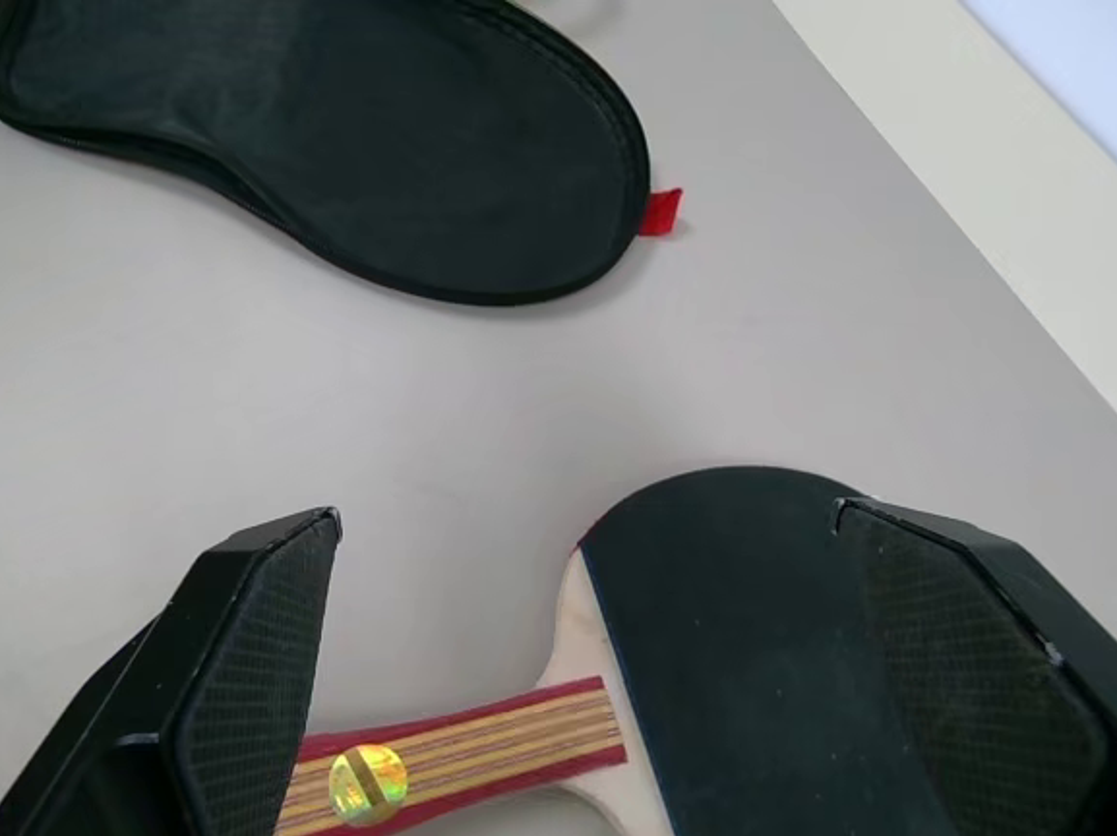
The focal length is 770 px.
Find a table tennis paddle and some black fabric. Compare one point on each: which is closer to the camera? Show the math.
Table tennis paddle: at (711, 701), depth ≈ 23.6 cm
Black fabric: at (434, 144), depth ≈ 32.8 cm
Compare the depths: 23.6 < 32.8
Closer: table tennis paddle
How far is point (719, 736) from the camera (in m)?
0.231
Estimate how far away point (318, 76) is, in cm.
33.0
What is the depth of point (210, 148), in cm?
29.7
